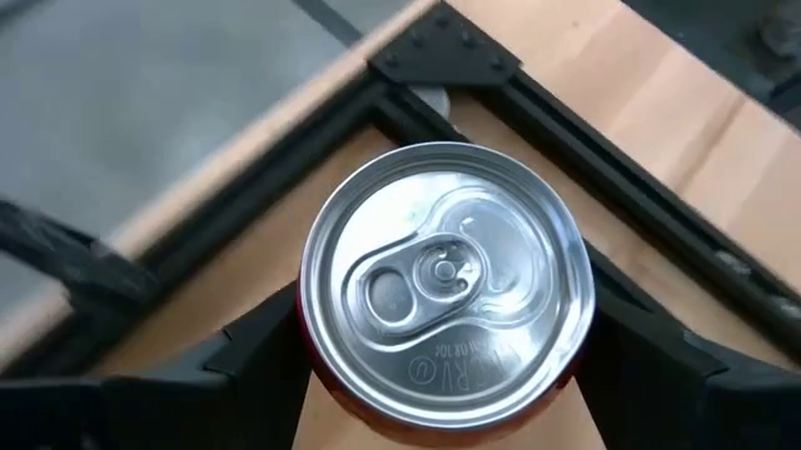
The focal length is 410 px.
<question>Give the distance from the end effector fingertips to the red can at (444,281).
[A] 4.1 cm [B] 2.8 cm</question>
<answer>[B] 2.8 cm</answer>
